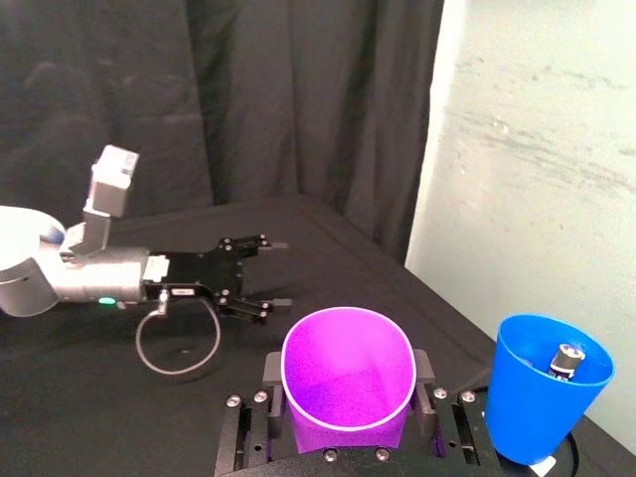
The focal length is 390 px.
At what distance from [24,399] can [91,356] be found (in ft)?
0.24

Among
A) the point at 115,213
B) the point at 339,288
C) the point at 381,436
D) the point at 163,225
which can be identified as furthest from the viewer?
the point at 163,225

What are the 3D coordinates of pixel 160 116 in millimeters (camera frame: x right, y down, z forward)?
(-293, -229, 726)

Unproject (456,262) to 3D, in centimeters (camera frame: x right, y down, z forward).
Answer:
(34.0, 5.8, 95.4)

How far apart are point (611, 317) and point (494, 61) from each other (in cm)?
50.8

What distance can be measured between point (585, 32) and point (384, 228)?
22.12 inches

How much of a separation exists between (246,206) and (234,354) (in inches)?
17.53

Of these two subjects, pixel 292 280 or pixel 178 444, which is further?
pixel 292 280

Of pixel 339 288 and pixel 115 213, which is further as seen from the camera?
pixel 339 288

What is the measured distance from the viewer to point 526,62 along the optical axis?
693 millimetres

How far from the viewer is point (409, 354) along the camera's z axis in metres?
0.15

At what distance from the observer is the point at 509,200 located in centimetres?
78.1

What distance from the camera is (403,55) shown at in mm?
818

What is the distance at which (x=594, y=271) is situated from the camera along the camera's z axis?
2.155 feet

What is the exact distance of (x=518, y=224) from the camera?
0.77 meters

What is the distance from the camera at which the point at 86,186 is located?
0.74 m

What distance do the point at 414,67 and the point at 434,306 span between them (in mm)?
537

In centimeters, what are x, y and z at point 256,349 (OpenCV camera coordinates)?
(-7.4, 13.4, 47.6)

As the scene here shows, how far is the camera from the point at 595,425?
1.287ft

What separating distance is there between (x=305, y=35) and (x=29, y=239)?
0.61 metres

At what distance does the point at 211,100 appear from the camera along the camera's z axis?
752mm

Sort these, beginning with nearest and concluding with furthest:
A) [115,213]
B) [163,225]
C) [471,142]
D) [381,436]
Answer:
[381,436], [115,213], [163,225], [471,142]

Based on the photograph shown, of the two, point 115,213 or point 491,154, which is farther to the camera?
point 491,154
